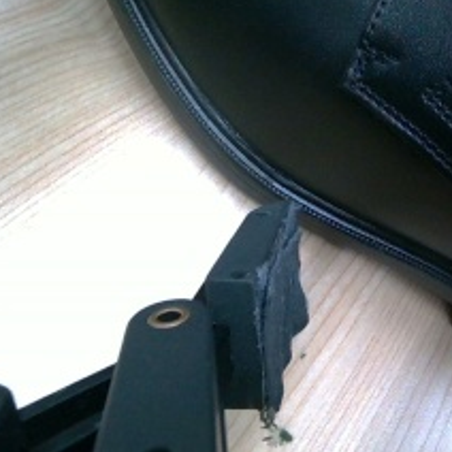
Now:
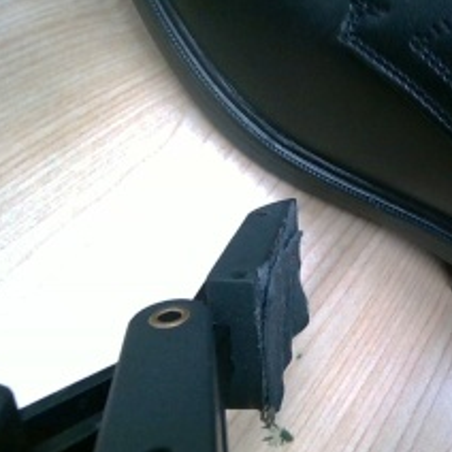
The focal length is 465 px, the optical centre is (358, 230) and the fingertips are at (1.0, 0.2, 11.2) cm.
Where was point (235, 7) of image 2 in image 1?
[230, 42]
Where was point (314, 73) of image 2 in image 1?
[315, 115]
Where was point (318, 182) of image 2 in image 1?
[318, 221]
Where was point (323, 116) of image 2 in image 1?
[323, 157]
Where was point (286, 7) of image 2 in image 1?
[286, 46]
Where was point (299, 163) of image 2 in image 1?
[298, 202]
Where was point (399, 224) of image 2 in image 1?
[400, 265]
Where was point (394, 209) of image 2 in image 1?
[397, 251]
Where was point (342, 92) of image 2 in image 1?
[344, 136]
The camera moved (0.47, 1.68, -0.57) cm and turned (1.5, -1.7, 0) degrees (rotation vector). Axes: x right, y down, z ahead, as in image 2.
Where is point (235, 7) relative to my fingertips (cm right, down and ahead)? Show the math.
Match in image 1: (230, 42)
Lens distortion: small
Without the rotation = (230, 42) rotated by (-1.5, 1.7, 0) degrees = (246, 57)
Parallax in y = 57 - 7 = 50 px
Pixels from centre = 57 - 230 = -173 px
Depth = (focal length * move down - pixels from centre * move ahead) / parallax = (465 * 1.68 - (-173) * (-0.57)) / 50 = (781.2 - 98.61) / 50 = 682.59 / 50 = 13.7 cm
Right of the camera = (x - centre x) * depth / focal length = (235 - 358) * 13.7 / 465 = -3.6 cm
Down from the camera = (y - centre y) * depth / focal length = (7 - 230) * 13.7 / 465 = -6.6 cm
Offset = (right, down, depth) - fingertips = (-3.6, -6.6, 13.7) - (1.0, 0.2, 11.2) = (-4.6, -6.8, 2.5) cm
Between the fingers? no
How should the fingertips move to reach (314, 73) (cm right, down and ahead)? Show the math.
Match in image 1: (315, 115)
Lens distortion: small
Without the rotation = (315, 115) rotated by (-1.5, 1.7, 0) degrees = (329, 128)
Parallax in y = 128 - 73 = 55 px
Pixels from centre = 128 - 230 = -102 px
Depth = (focal length * move down - pixels from centre * move ahead) / parallax = (465 * 1.68 - (-102) * (-0.57)) / 55 = (781.2 - 58.14) / 55 = 723.06 / 55 = 13.1 cm
Right of the camera = (x - centre x) * depth / focal length = (314 - 358) * 13.1 / 465 = -1.2 cm
Down from the camera = (y - centre y) * depth / focal length = (73 - 230) * 13.1 / 465 = -4.4 cm
Offset = (right, down, depth) - fingertips = (-1.2, -4.4, 13.1) - (1.0, 0.2, 11.2) = (-2.2, -4.6, 1.9) cm
Between the fingers? no
